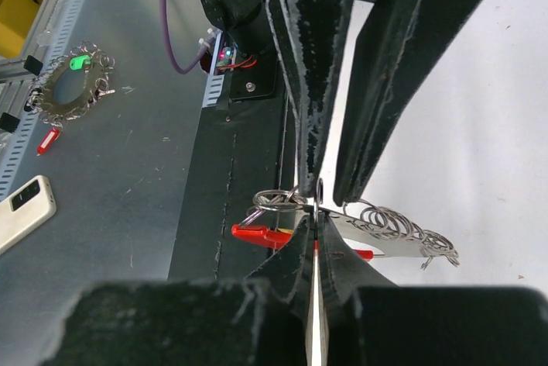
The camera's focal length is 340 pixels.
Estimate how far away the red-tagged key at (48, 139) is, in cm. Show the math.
Actual size ≈ 5.1 cm
Endpoints: (37, 153), (57, 129)
Apparent size = sqrt((57 - 37)^2 + (153 - 129)^2) = 31 px
Distance from the camera = focal length * actual size / apparent size = 340 * 5.1 / 31 = 55.9 cm
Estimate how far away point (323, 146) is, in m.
0.105
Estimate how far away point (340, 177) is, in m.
0.118
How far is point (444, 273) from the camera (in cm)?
33.5
